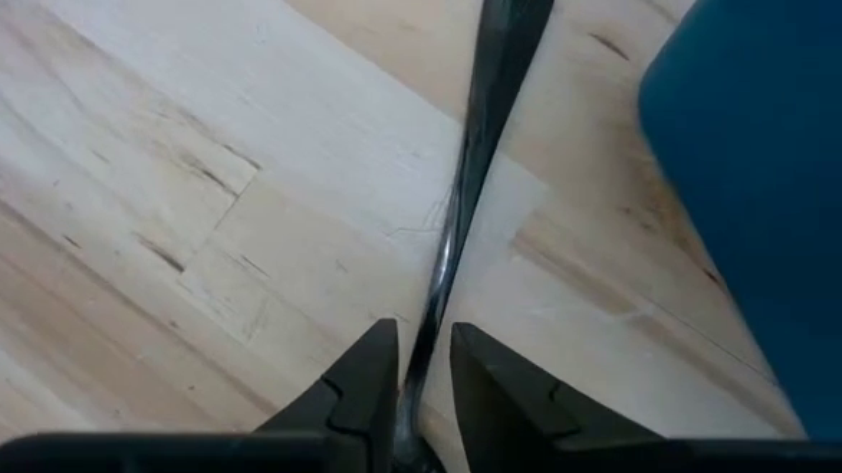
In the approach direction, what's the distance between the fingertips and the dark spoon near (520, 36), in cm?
5.5
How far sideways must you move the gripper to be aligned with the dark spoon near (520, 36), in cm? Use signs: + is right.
3.0
